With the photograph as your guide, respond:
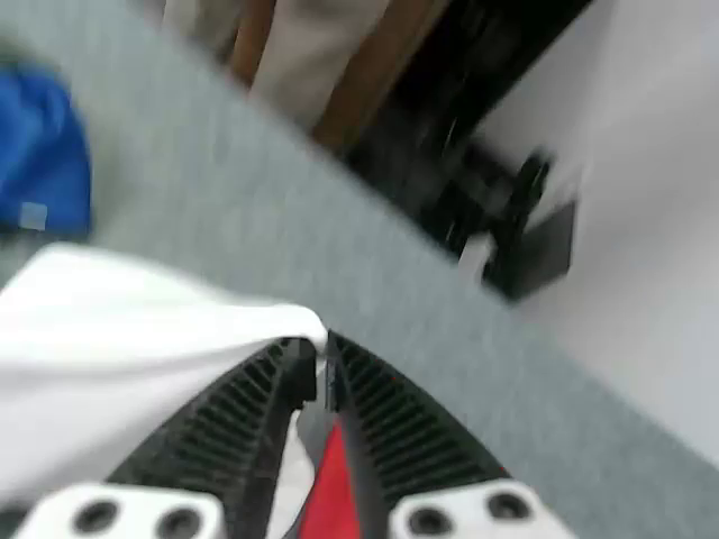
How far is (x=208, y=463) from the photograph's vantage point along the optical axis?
86 mm

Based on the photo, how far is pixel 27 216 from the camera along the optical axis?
1.131 feet

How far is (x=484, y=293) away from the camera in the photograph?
523 millimetres

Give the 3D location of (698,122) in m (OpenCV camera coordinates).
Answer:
(0.605, -0.246, 0.896)

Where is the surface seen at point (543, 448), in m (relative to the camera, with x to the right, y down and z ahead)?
(0.173, 0.169, 0.466)

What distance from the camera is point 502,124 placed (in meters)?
1.463

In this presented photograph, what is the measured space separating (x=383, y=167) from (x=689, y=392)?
2.725 ft

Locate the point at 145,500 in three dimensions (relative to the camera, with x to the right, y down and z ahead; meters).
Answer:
(-0.030, 0.034, 0.074)

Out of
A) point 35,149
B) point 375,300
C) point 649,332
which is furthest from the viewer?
point 649,332

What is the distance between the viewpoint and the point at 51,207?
1.157 feet

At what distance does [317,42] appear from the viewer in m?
0.716

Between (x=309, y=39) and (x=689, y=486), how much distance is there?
701mm

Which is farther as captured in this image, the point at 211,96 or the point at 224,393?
the point at 211,96

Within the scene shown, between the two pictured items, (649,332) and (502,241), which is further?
(502,241)

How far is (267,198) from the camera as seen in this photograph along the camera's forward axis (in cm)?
46.5

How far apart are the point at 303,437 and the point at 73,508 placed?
1.043ft

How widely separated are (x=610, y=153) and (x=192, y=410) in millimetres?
1176

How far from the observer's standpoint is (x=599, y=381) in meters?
0.534

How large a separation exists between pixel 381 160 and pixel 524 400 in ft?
2.980

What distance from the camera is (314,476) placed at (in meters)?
0.364

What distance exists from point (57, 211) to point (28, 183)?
26mm

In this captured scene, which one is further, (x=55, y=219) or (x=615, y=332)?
(x=615, y=332)

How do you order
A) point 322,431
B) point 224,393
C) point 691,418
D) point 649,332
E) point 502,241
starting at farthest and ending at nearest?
1. point 502,241
2. point 649,332
3. point 691,418
4. point 322,431
5. point 224,393
